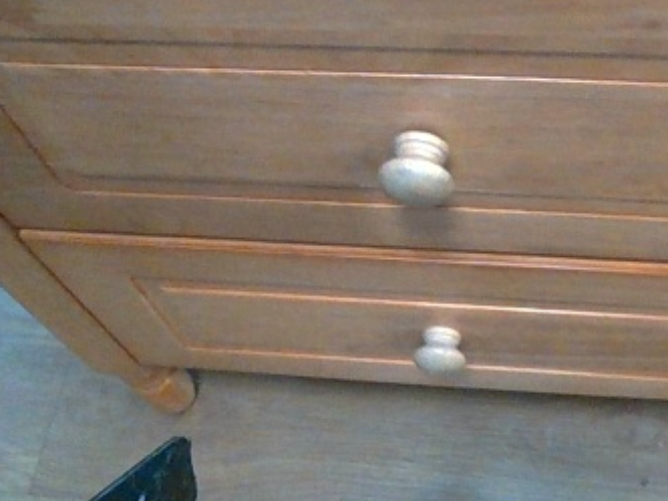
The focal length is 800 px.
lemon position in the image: Lemon not visible
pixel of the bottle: Not found
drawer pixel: (x=443, y=139)
